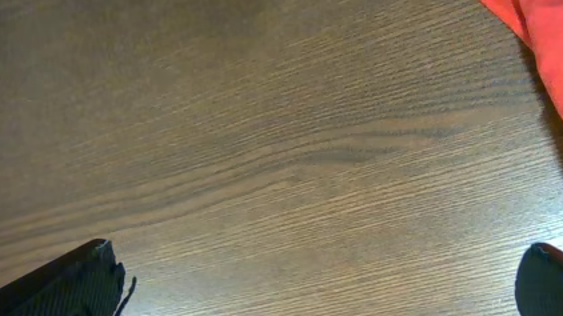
| Image-frame vertical shift to point the gripper at the red garment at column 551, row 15 | Up |
| the red garment side-to-side offset relative to the gripper | 12.1 centimetres right |
| approach-axis distance from the gripper tips to the red garment | 15.2 centimetres |
